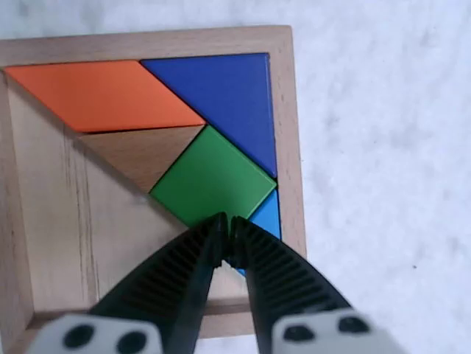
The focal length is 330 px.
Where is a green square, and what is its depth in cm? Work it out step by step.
Pixel: (213, 178)
Edge pixels: (178, 158), (247, 217)
Apparent size = sqrt((247 - 178)**2 + (217 - 158)**2) = 91 px
Actual size ~ 3.6 cm
Distance = focal length * actual size / apparent size = 330 * 3.6 / 91 = 13.1 cm
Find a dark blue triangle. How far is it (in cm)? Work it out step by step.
Pixel: (226, 88)
Edge pixels: (206, 120), (264, 54)
Apparent size = sqrt((264 - 206)**2 + (120 - 54)**2) = 88 px
Actual size ~ 3.6 cm
Distance = focal length * actual size / apparent size = 330 * 3.6 / 88 = 13.5 cm
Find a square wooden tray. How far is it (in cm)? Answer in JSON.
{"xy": [77, 228], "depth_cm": 13.8}
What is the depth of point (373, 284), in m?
0.149
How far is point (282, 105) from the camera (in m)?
0.135
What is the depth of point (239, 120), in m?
0.133
